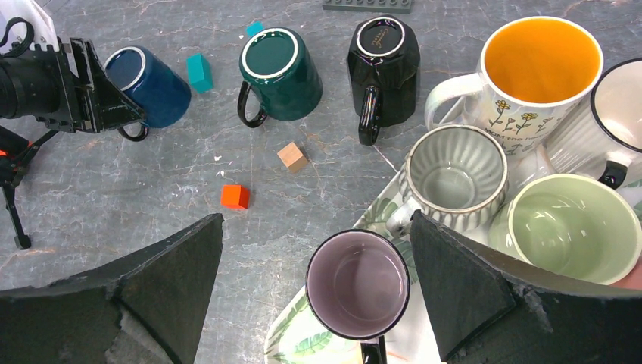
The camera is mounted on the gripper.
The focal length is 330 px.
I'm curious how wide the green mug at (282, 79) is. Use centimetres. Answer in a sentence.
It's about 8.9 cm across.
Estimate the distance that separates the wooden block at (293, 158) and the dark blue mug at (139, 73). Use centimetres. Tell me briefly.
Estimated: 22.7 cm.
